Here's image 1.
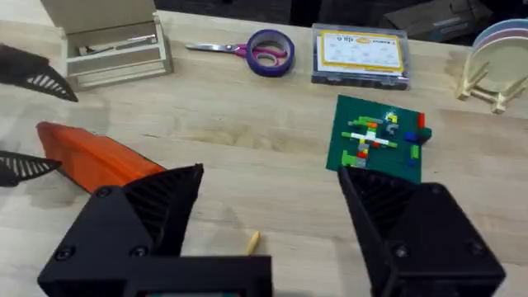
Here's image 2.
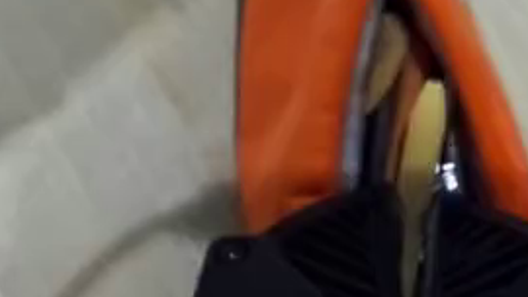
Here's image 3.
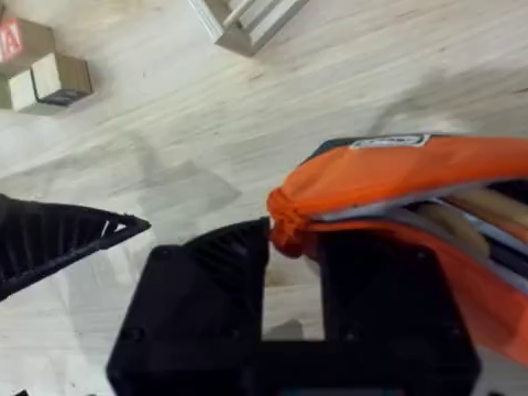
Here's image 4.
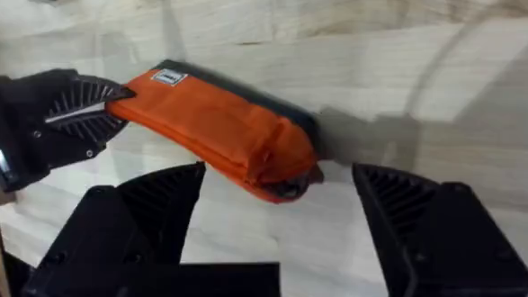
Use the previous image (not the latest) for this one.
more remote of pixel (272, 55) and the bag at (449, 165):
pixel (272, 55)
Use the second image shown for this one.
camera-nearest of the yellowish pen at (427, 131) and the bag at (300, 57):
yellowish pen
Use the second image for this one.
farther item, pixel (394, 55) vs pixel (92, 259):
pixel (92, 259)
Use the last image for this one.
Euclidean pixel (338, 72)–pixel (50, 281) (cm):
25.3
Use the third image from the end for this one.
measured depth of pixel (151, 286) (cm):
30.2
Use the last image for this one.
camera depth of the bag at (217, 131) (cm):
27.9
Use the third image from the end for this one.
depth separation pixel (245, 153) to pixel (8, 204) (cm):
4.0
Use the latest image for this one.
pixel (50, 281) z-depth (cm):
10.4
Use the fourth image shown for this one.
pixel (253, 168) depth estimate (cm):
25.3
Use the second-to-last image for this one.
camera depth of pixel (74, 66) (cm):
34.3
